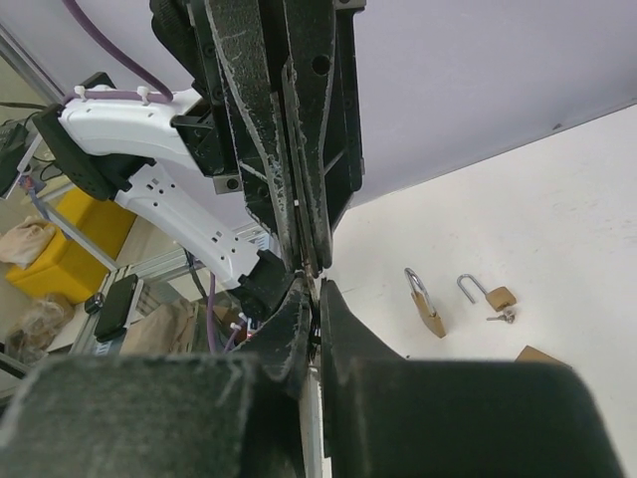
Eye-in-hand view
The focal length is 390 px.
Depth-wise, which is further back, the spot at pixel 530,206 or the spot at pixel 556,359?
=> The spot at pixel 530,206.
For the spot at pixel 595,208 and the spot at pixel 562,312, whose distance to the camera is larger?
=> The spot at pixel 595,208.
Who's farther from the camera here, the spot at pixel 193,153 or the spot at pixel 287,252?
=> The spot at pixel 193,153.
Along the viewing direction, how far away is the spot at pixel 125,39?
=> 61.8 cm.
